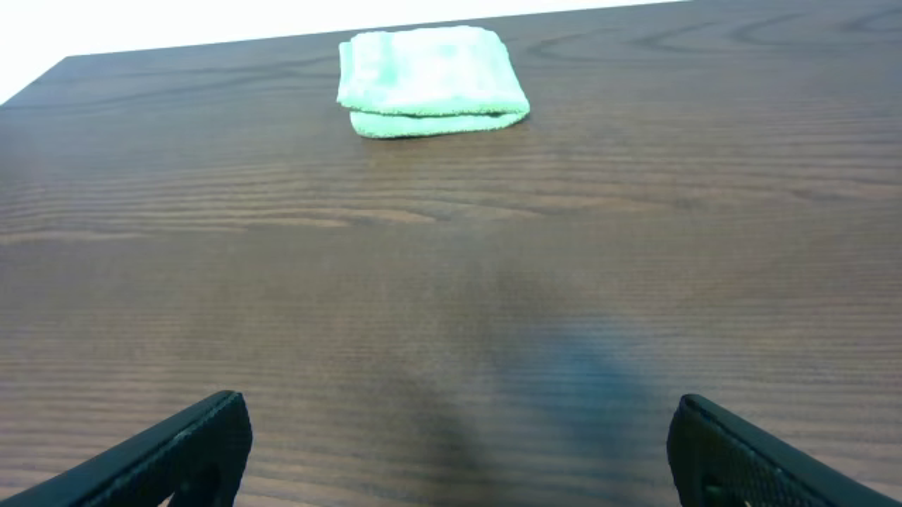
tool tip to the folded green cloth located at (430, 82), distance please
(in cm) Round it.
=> The distance separating the folded green cloth located at (430, 82) from the fingertips is 33 cm.
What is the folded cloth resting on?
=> A dark wooden table
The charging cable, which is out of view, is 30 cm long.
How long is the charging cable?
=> 30 cm
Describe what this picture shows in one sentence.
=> A folded light green cloth lies near the far edge of a dark wood-grain table, with the two black fingers of a gripper visible at the bottom corners.
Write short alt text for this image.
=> Gripper facing a cloth on a wooden table
